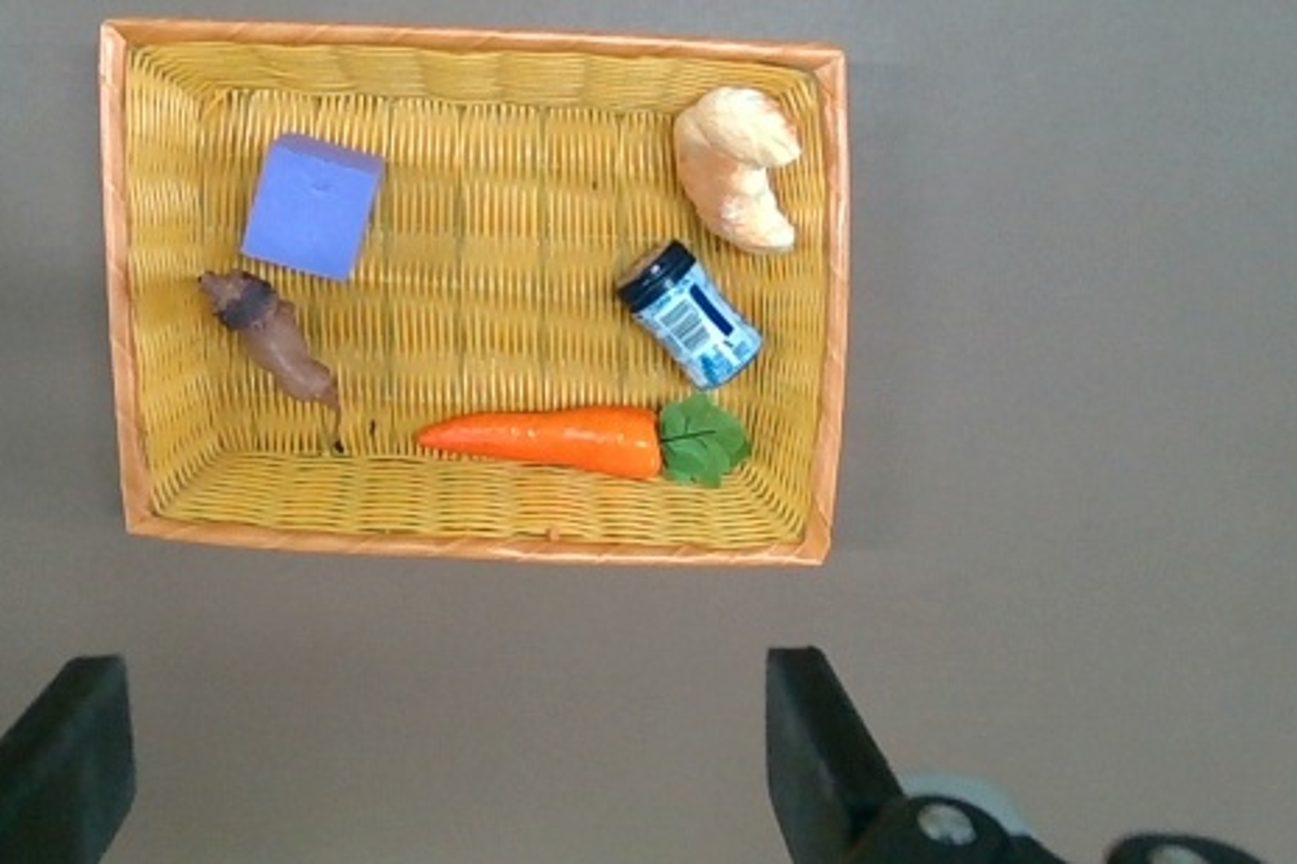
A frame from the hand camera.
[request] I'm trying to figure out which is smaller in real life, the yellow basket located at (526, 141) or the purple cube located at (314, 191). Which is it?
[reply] the purple cube
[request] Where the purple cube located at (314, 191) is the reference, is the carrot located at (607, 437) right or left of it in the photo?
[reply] right
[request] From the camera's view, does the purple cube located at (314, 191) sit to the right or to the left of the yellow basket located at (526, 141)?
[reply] left
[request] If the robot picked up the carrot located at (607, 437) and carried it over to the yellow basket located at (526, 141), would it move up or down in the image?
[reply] up
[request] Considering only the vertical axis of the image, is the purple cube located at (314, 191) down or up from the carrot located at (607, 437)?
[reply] up
